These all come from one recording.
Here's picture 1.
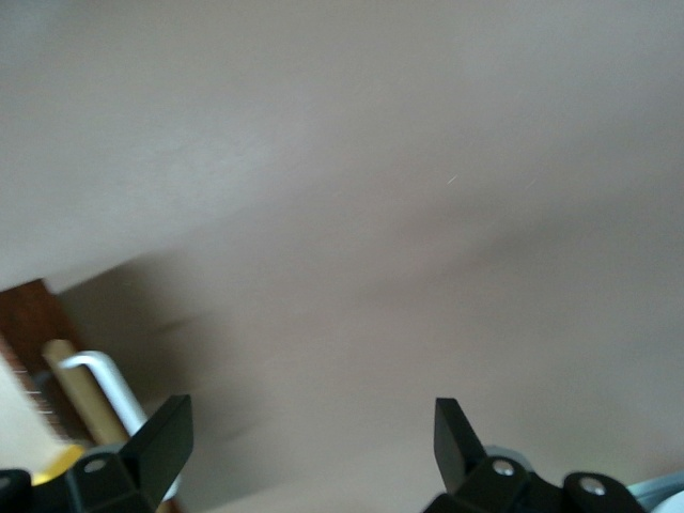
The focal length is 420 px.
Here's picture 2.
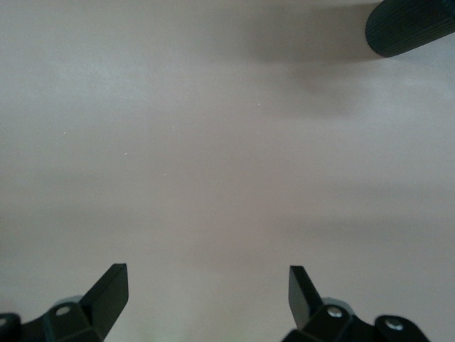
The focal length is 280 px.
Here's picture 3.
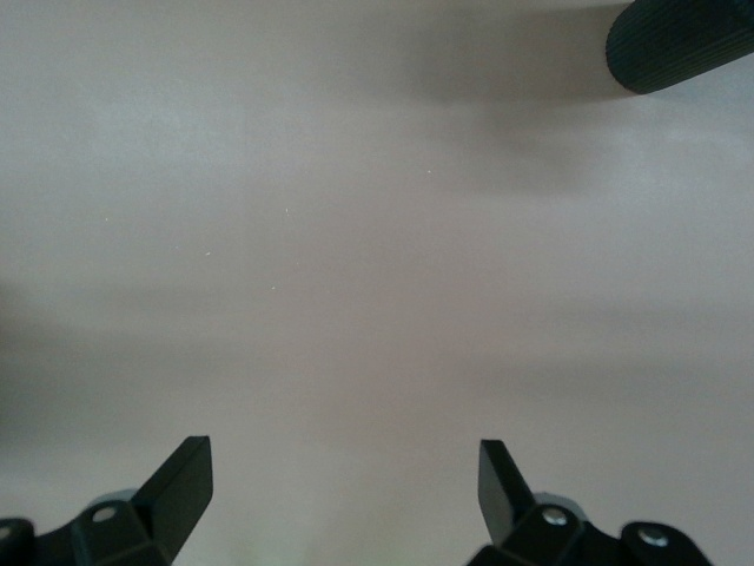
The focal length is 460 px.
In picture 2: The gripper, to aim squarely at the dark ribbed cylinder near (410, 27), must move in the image up.
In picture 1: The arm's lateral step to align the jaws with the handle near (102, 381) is 21.0 cm left.
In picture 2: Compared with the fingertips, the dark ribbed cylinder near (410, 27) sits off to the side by 25.3 cm right.
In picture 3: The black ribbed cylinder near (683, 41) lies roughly 40.1 cm from the fingertips.
